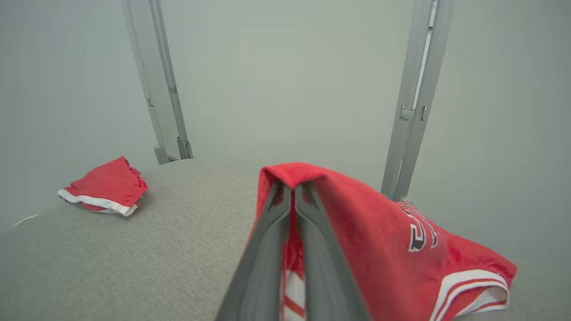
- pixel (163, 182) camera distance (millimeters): 467
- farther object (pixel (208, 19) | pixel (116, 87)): pixel (116, 87)
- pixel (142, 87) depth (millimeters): 890
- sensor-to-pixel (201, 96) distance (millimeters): 860
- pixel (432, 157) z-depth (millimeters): 516
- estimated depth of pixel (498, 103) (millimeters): 414
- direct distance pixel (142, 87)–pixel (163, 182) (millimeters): 638
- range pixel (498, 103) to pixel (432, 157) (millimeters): 163
